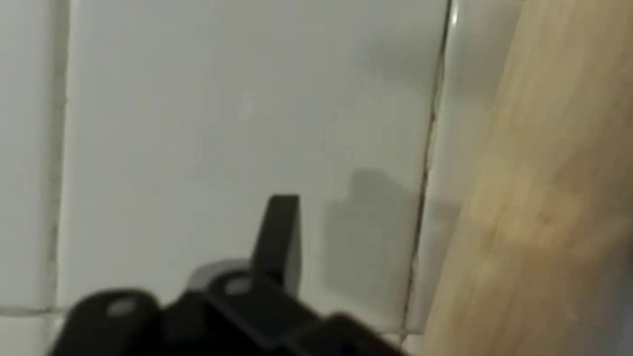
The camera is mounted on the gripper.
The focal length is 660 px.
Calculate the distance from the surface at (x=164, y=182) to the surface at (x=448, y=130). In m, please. 0.089
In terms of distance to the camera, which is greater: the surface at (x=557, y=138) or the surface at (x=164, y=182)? surface at (x=164, y=182)
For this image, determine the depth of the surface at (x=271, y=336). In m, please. 0.100
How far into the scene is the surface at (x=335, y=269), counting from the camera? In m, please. 0.214
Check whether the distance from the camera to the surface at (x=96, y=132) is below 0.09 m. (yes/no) no
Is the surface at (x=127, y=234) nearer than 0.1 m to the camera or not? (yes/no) no
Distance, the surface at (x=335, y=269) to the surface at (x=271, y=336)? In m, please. 0.115
